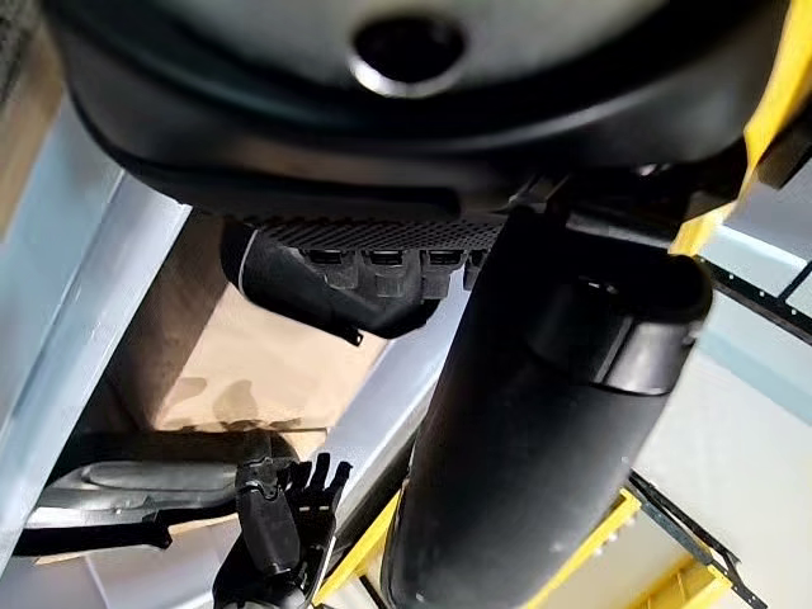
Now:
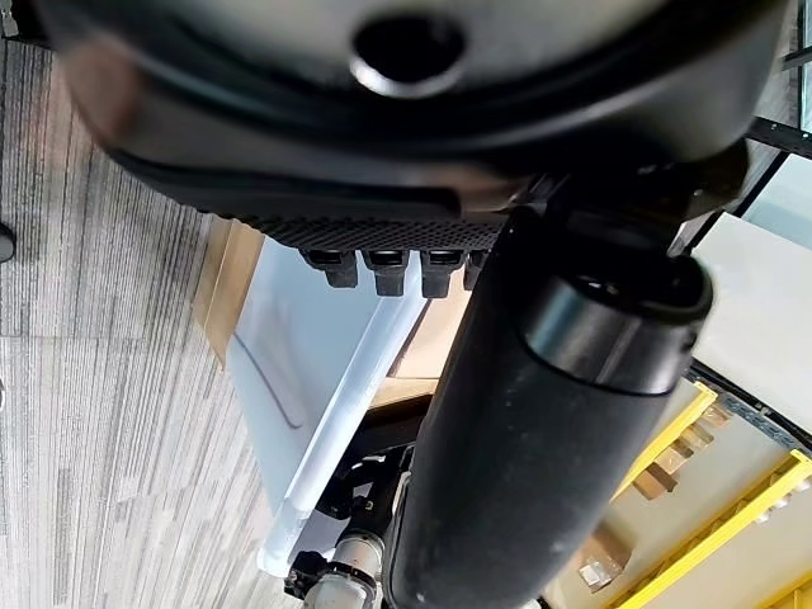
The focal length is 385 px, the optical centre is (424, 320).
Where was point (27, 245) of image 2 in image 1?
out of view
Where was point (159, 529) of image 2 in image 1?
out of view
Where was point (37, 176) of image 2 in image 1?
out of view
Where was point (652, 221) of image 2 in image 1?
on the gripper
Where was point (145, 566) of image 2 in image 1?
out of view
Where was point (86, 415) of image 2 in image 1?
out of view
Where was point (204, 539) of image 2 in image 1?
out of view
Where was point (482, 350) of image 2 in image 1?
on the gripper
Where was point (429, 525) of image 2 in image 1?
on the gripper
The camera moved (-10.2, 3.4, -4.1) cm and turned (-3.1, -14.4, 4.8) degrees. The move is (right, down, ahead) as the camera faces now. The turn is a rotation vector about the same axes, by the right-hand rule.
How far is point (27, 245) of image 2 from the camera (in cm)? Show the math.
Match in image 1: out of view, so can't triangulate
Depth by eye ≈ 48.2 cm
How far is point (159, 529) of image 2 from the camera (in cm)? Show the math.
Match in image 1: out of view, so can't triangulate
Depth by eye ≈ 92.7 cm
